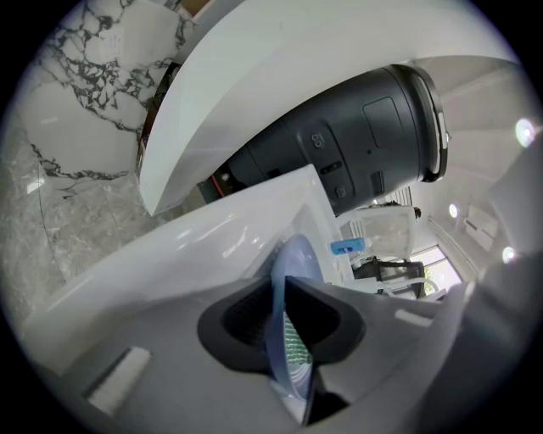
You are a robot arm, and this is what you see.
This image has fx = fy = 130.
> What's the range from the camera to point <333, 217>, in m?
approx. 0.378 m
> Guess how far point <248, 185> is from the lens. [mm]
approx. 561 mm
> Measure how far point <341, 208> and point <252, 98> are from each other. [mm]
approx. 535 mm
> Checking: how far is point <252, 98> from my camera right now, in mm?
approx. 215 mm
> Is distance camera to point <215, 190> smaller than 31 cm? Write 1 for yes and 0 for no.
0
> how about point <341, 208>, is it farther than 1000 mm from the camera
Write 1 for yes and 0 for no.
0
